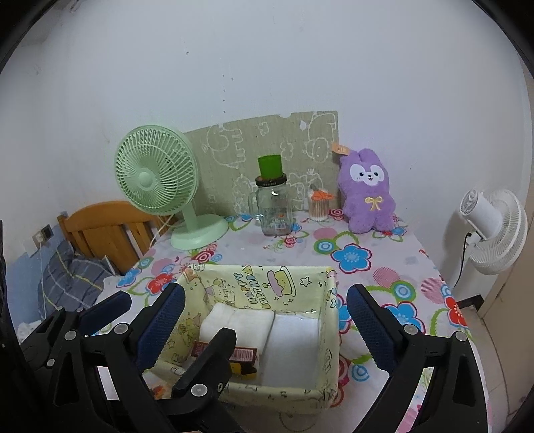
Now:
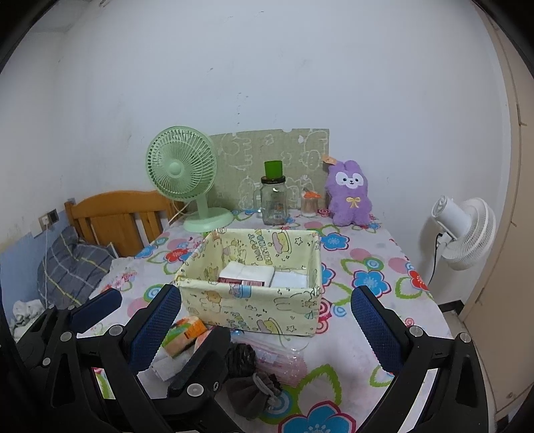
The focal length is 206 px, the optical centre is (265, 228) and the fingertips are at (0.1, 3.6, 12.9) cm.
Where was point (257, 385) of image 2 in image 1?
out of view
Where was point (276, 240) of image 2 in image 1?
[274, 281]
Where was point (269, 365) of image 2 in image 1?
out of view
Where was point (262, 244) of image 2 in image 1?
[255, 286]
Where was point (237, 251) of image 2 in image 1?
[223, 293]
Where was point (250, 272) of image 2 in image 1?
[241, 323]
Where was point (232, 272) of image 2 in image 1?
[218, 323]
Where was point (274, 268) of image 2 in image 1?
[273, 312]
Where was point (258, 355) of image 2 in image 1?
out of view
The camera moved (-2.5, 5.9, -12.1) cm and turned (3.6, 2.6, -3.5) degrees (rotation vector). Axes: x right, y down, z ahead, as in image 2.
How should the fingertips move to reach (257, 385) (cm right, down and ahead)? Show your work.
Match in image 1: out of view, so can't triangulate
Depth ≈ 17.1 cm
Right of the camera ≈ -0.8 cm
Down from the camera ≈ 16.7 cm
Offset = (right, down, depth) - fingertips = (-0.8, 16.7, 17.1) - (0.1, 3.6, 12.9) = (-0.9, 13.1, 4.2) cm
Between the fingers? no
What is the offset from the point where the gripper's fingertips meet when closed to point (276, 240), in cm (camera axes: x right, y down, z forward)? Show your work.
Match in image 1: (274, 281)
Lens distortion: small
Corrected for the turn = (274, 281) rotated by (-3.6, -2.6, 3.5) degrees = (261, 295)
Parallax in y = 295 - 240 = 55 px
Pixels from centre = 295 - 228 = 67 px
Depth = (focal length * move down - pixels from centre * move ahead) / parallax = (206 * 5.9 - 67 * (-12.1)) / 55 = (1215.4 - (-810.7)) / 55 = 2026.1 / 55 = 36.8 cm
Right of the camera = (x - centre x) * depth / focal length = (276 - 265) * 36.8 / 206 = 2.0 cm
Down from the camera = (y - centre y) * depth / focal length = (240 - 228) * 36.8 / 206 = 2.1 cm
Offset = (right, down, depth) - fingertips = (2.0, 2.1, 36.8) - (0.1, 3.6, 12.9) = (1.9, -1.5, 23.9) cm
Between the fingers? no
